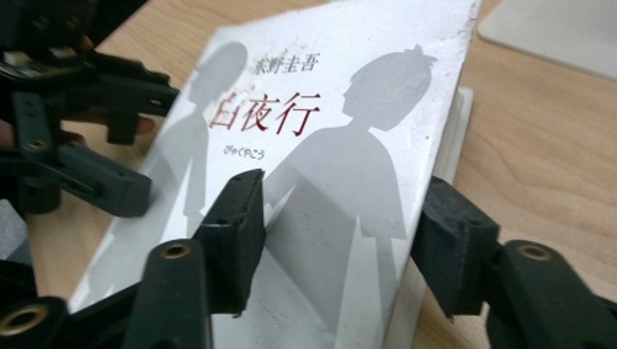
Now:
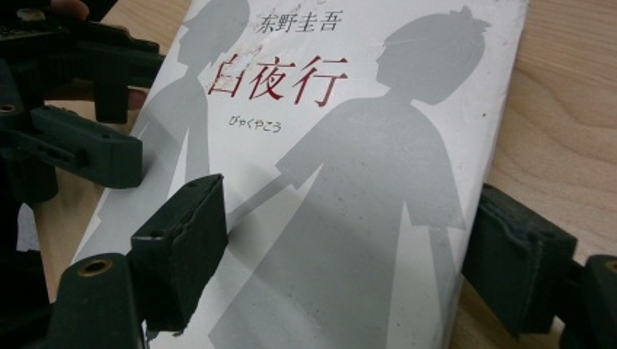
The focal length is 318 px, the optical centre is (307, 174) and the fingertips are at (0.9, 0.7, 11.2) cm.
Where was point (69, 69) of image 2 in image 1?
[91, 100]
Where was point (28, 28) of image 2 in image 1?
[60, 65]
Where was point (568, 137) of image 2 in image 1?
[510, 191]
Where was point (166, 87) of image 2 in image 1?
[176, 123]
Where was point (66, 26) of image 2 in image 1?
[91, 62]
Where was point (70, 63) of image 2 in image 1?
[93, 95]
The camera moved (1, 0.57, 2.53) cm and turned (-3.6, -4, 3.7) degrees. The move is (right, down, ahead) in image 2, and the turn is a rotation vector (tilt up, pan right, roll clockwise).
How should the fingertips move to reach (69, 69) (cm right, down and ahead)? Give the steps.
Same point in image 1: (91, 100)
Lens distortion: small
Corrected for the turn = (91, 100) rotated by (3.6, 4, -3.7) degrees = (114, 95)
Shift in x = 114 − 69 = 45 px
Pixels from centre = 114 − 307 = -193 px
Depth = (focal length × move right − pixels from centre × move ahead) ÷ shift = (318 × 1 − (-193) × 2.53) ÷ 45 = (318 − (-488.29)) ÷ 45 = 806.29 ÷ 45 = 17.9 cm
Right of the camera ≈ -13.6 cm
Down from the camera ≈ -6.0 cm
From the fingertips = (right, down, depth) − fingertips = (-13.6, -6.0, 17.9) − (0.9, 0.7, 11.2) = (-14.5, -6.7, 6.7) cm
If I closed now, would that point be between the fingertips? no
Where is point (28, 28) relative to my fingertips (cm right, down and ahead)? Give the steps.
Same point in image 1: (60, 65)
Lens distortion: small
Corrected for the turn = (60, 65) rotated by (3.6, 4, -3.7) degrees = (82, 64)
Shift in x = 82 − 28 = 54 px
Pixels from centre = 82 − 307 = -225 px
Depth = (focal length × move right − pixels from centre × move ahead) ÷ shift = (318 × 1 − (-225) × 2.53) ÷ 54 = (318 − (-569.25)) ÷ 54 = 887.25 ÷ 54 = 16.4 cm
Right of the camera ≈ -14.6 cm
Down from the camera ≈ -7.6 cm
From the fingertips = (right, down, depth) − fingertips = (-14.6, -7.6, 16.4) − (0.9, 0.7, 11.2) = (-15.5, -8.3, 5.2) cm
If I closed now, would that point be between the fingertips? no
